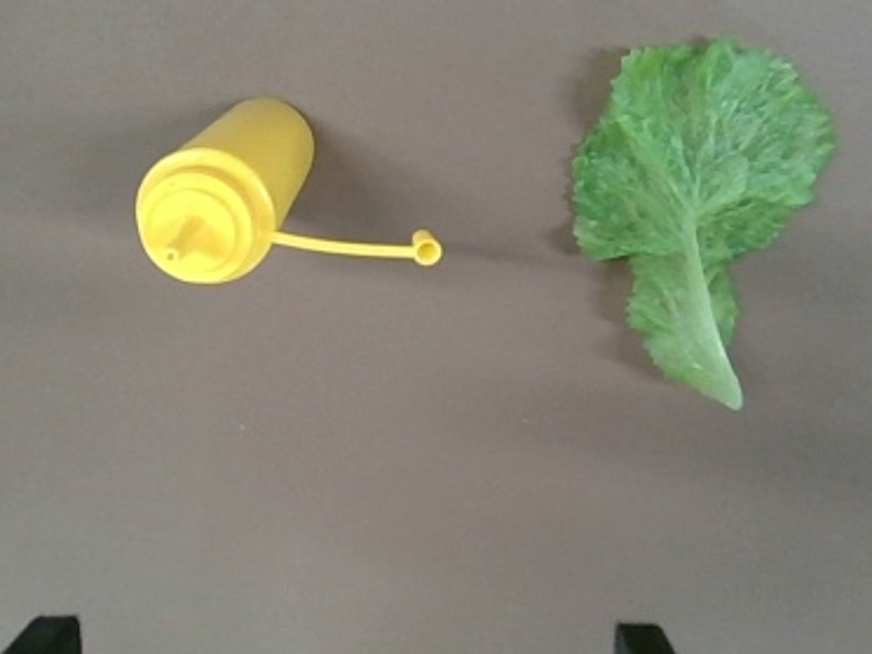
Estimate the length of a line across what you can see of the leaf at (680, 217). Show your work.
Real size ~ 13.7 cm
Opposite edges: (640, 328), (742, 51)
Size in pixels = sqrt((742 - 640)**2 + (328 - 51)**2) = 295 px
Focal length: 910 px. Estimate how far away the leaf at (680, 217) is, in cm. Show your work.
Distance = focal length * real size / size in pixels = 910 * 13.7 / 295 = 42.3 cm
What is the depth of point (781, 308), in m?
0.461
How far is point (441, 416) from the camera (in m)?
0.490
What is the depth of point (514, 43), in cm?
42.0
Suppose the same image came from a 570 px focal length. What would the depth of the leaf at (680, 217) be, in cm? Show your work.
Distance = focal length * real size / size in pixels = 570 * 13.7 / 295 = 26.5 cm
